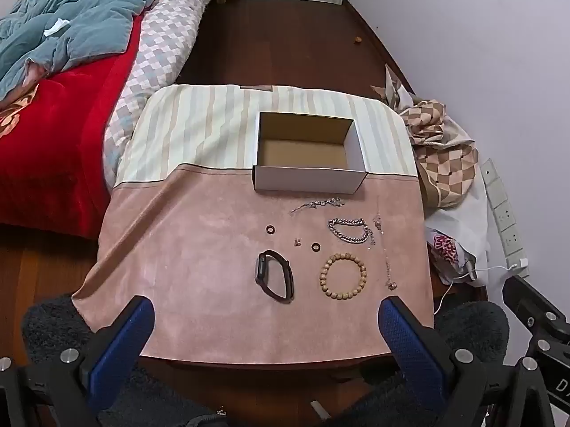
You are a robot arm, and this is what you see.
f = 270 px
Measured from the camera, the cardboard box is 494 millimetres away.
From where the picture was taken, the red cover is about 453 millimetres away.
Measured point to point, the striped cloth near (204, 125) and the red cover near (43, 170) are 383 millimetres apart.
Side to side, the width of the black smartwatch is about 53 millimetres.
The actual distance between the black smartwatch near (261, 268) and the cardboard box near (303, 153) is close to 230 millimetres.
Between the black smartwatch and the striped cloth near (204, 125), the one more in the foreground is the black smartwatch.
